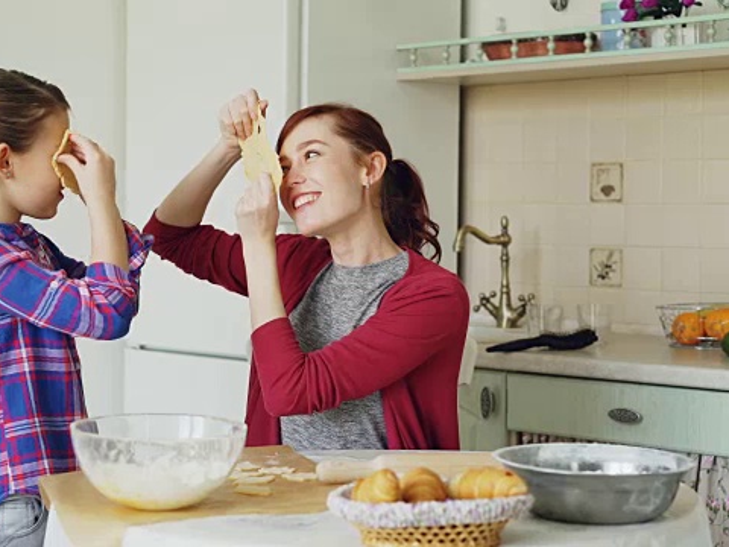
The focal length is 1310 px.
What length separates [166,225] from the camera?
2396mm

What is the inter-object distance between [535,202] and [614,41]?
542 millimetres

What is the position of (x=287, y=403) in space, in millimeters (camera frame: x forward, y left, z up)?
(1935, 113, -192)

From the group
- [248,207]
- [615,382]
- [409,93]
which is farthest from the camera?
[409,93]

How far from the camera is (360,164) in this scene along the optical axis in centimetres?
222

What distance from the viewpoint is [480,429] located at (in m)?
3.06

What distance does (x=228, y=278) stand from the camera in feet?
7.96

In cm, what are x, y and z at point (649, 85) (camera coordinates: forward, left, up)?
(337, -73, 48)

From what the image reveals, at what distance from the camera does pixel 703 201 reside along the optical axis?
3314 millimetres

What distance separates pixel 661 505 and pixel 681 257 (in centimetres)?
198

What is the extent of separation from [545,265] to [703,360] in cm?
76

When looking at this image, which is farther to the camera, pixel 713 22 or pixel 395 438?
pixel 713 22

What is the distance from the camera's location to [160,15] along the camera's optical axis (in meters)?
3.42

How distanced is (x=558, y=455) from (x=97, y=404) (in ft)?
7.57

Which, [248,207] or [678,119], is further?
[678,119]

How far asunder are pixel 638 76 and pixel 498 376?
91cm

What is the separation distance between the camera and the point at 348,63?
10.7 feet

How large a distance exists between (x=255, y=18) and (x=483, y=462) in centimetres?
171

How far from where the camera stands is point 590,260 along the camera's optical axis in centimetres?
348

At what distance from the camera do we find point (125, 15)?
3.68 m

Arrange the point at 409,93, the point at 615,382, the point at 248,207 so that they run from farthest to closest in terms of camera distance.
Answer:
the point at 409,93 → the point at 615,382 → the point at 248,207

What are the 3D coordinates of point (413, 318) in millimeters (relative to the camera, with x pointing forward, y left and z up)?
(2036, -76, -69)

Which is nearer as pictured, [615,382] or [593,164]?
[615,382]
